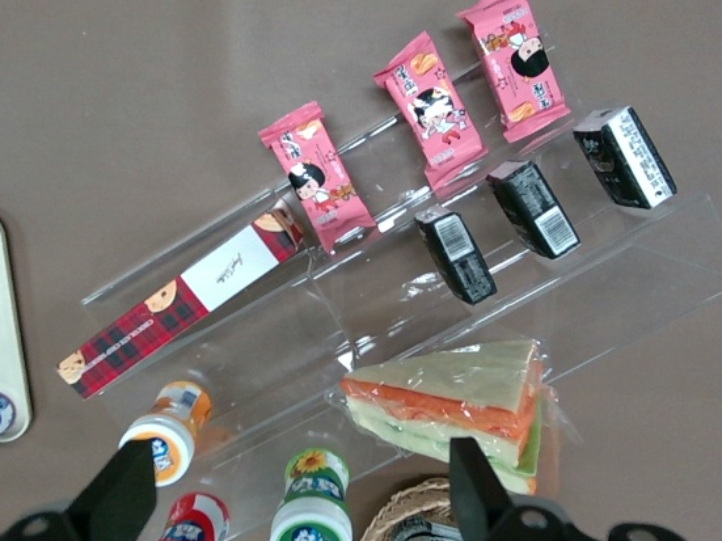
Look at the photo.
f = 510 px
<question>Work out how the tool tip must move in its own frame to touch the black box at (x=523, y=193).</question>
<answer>142 mm right, 81 mm up and 223 mm forward</answer>
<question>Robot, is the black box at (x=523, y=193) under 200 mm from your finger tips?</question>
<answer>No</answer>
